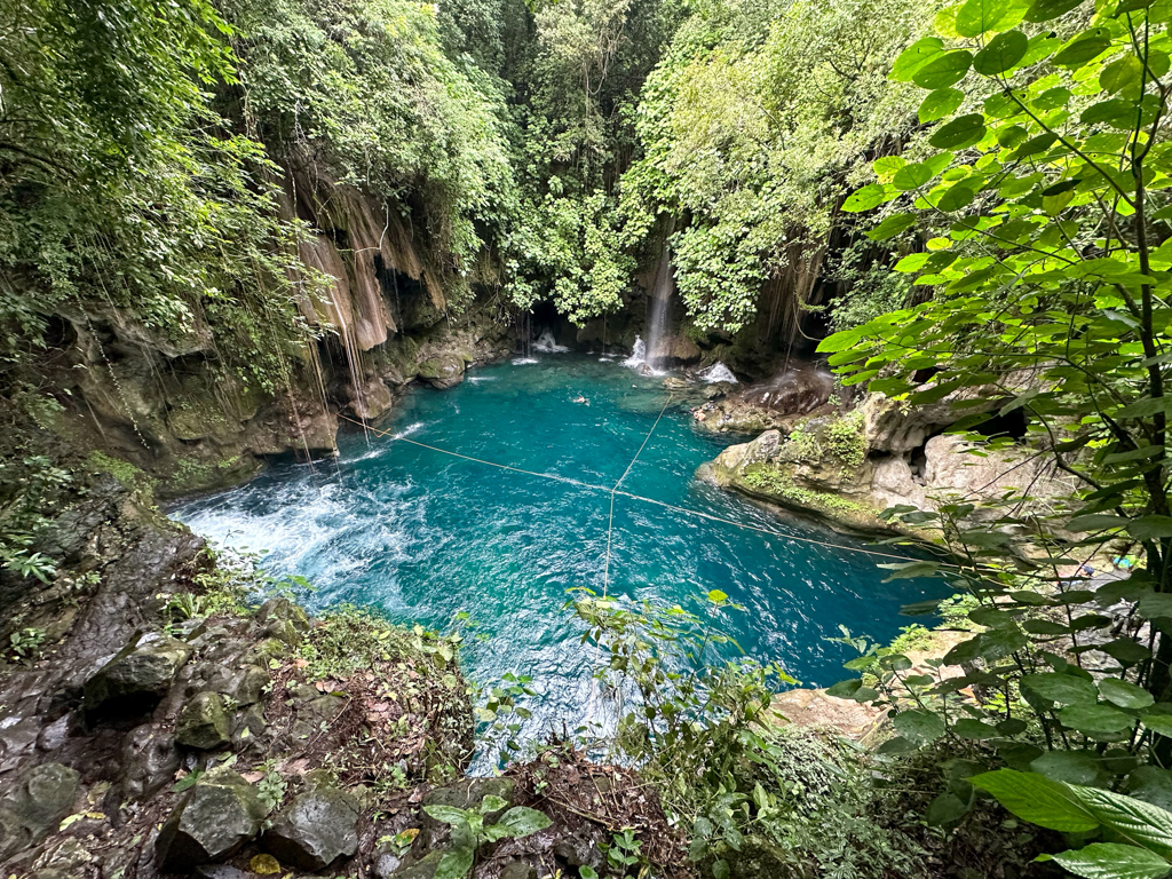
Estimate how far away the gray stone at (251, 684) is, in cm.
259.6
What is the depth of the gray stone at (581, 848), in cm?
158.3
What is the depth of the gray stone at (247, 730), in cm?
242.0
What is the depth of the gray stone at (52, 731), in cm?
237.3
